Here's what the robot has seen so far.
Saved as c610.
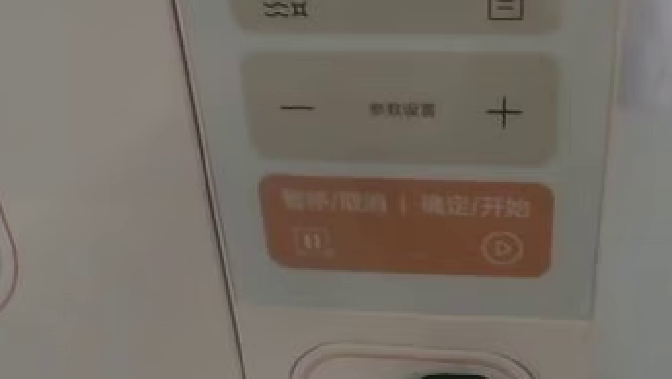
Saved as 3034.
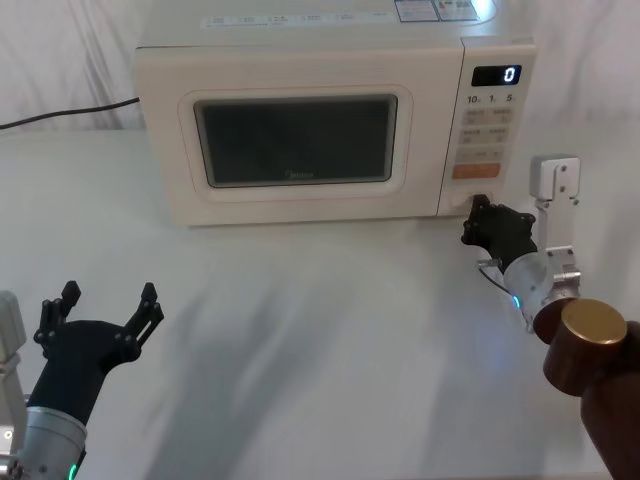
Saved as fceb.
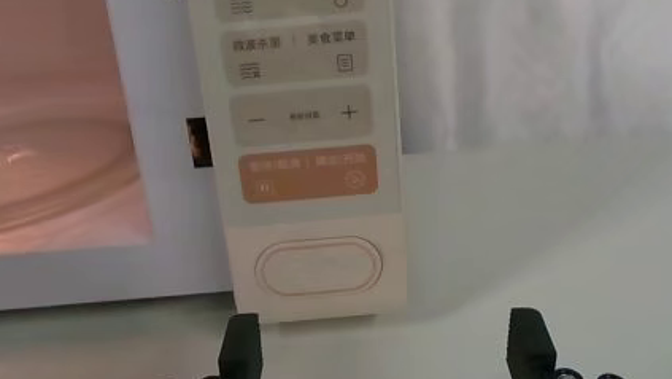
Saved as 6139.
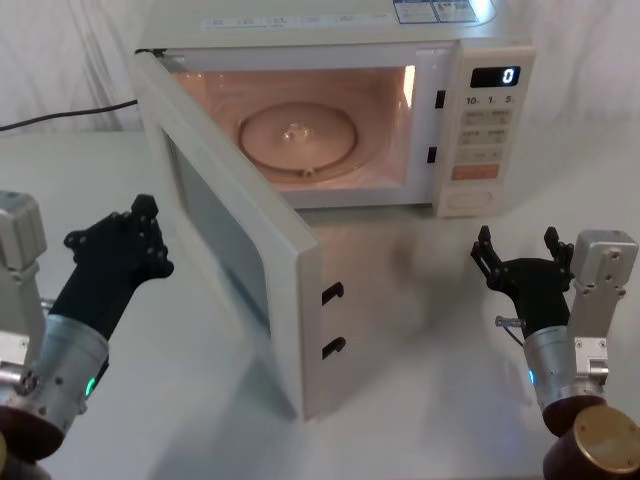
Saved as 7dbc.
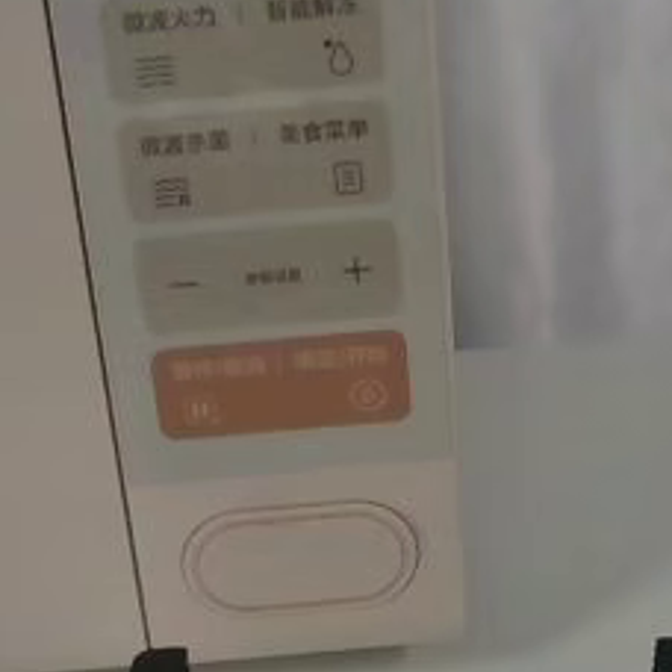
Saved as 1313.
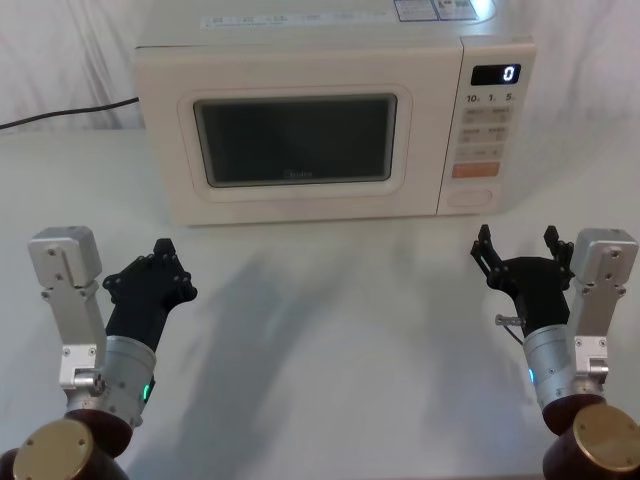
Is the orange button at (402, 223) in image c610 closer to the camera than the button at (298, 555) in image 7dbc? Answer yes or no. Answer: yes
